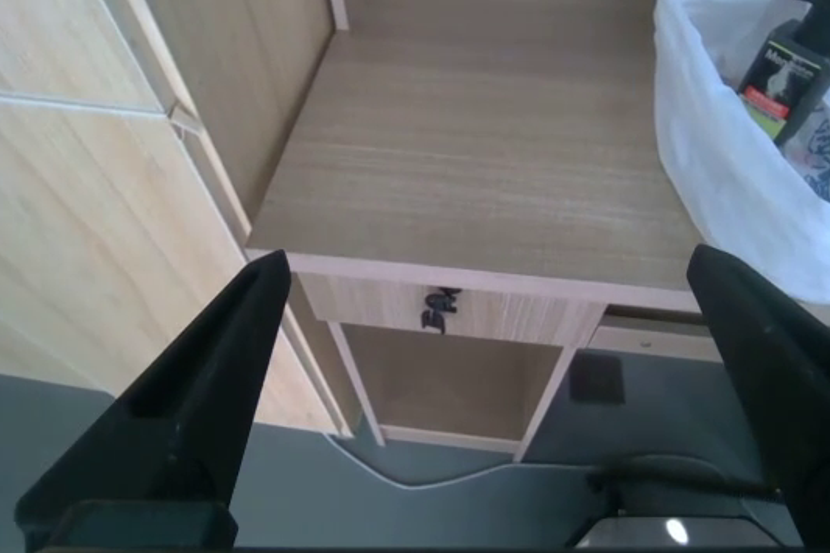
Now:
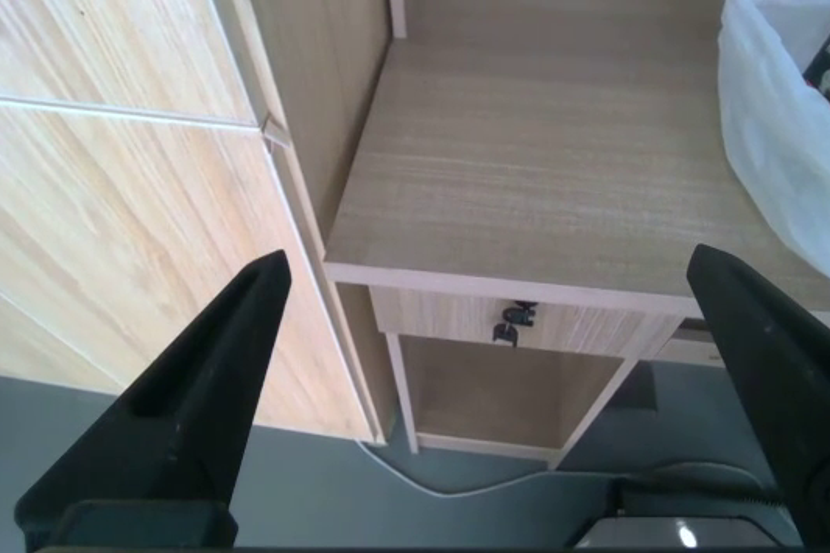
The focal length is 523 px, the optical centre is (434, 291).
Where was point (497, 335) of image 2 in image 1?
[425, 322]
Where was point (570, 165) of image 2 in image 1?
[498, 154]
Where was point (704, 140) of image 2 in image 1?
[634, 130]
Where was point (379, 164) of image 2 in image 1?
[309, 153]
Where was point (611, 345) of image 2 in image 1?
[542, 332]
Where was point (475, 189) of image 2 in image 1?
[402, 177]
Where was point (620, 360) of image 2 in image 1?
[559, 348]
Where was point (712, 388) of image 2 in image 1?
[679, 381]
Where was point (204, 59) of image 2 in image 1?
[101, 46]
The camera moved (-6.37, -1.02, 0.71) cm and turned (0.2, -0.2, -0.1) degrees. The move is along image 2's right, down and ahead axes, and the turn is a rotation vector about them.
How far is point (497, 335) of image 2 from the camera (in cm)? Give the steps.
Same point in image 1: (425, 322)
Lens distortion: small
With the camera's turn undone = (425, 322) rotated by (-0.2, 0.2, 0.1) degrees = (427, 324)
Shift in x = 427 - 497 = -70 px
Pixels from centre = 427 - 434 = -7 px
Depth = (focal length × move right - pixels from centre × move ahead) / shift = (523 × (-6.37) - (-7) × 0.71) / (-70) = (-3331.51 - (-4.97)) / (-70) = -3326.54 / (-70) = 47.5 cm
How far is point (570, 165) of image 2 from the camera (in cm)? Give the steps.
Same point in image 1: (498, 154)
Lens distortion: small
With the camera's turn undone = (498, 154) rotated by (-0.2, 0.2, 0.1) degrees = (500, 156)
Shift in x = 500 - 570 = -70 px
Pixels from centre = 500 - 434 = 66 px
Depth = (focal length × move right - pixels from centre × move ahead) / shift = (523 × (-6.37) - 66 × 0.71) / (-70) = (-3331.51 - 46.86) / (-70) = -3378.37 / (-70) = 48.3 cm
